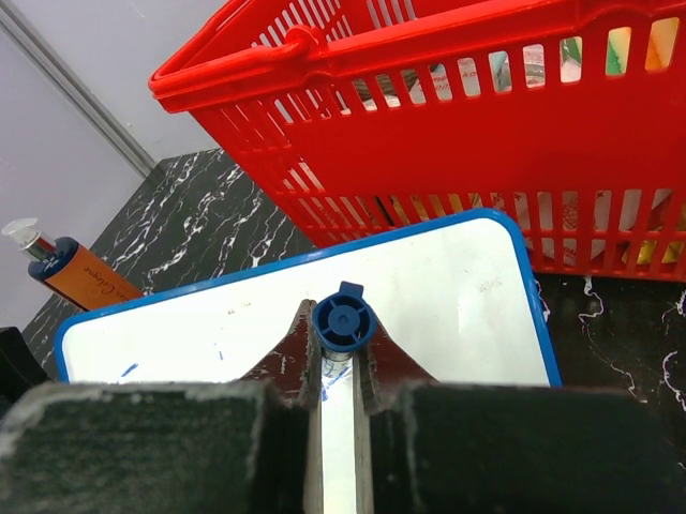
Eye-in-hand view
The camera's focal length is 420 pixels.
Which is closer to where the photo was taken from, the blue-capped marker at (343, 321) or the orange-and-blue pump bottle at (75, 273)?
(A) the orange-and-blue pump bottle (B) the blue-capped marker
(B) the blue-capped marker
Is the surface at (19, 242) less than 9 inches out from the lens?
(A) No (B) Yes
(A) No
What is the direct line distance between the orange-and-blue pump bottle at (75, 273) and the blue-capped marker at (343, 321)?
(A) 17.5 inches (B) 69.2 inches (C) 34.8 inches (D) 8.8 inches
(A) 17.5 inches
